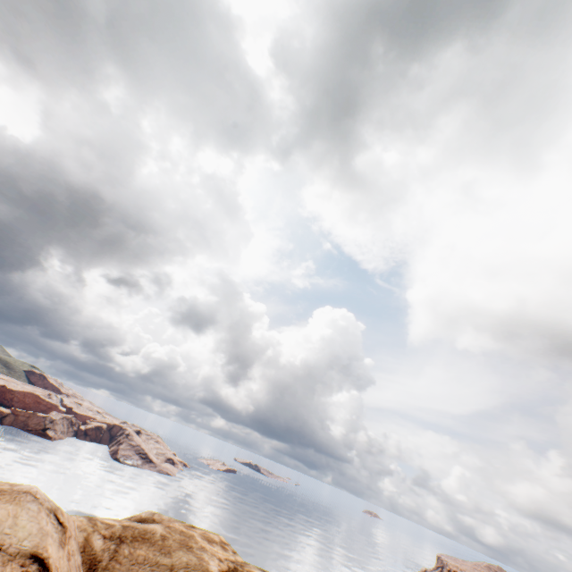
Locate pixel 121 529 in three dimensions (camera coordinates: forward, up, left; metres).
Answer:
(5.48, -4.67, 3.14)

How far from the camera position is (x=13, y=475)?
7619cm

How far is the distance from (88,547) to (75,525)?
4.22 ft

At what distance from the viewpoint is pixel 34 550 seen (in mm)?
3078

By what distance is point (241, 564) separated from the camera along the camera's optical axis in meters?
5.47

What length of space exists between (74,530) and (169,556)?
2.09 metres

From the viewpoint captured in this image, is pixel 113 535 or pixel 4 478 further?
pixel 4 478

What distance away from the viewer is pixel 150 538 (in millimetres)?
5527

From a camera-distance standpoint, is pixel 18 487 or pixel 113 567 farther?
pixel 113 567

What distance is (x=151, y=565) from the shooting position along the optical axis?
196 inches

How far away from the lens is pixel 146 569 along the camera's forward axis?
4.88 meters

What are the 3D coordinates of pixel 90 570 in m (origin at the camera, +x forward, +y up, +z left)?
(4.54, -4.52, 3.10)

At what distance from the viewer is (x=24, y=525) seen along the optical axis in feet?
10.7

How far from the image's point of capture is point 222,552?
5.65 meters

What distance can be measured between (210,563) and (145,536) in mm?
1411

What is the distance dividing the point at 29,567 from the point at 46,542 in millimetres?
436

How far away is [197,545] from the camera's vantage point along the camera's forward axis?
18.6 feet

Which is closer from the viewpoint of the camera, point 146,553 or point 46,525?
point 46,525

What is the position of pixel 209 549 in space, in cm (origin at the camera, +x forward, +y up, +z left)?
(564, -519, 151)

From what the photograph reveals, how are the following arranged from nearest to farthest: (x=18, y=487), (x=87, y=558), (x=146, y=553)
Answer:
1. (x=18, y=487)
2. (x=87, y=558)
3. (x=146, y=553)

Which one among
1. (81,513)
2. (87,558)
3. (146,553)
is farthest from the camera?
(81,513)

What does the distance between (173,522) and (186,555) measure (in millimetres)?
1837

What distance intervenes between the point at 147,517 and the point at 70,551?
4.05 m
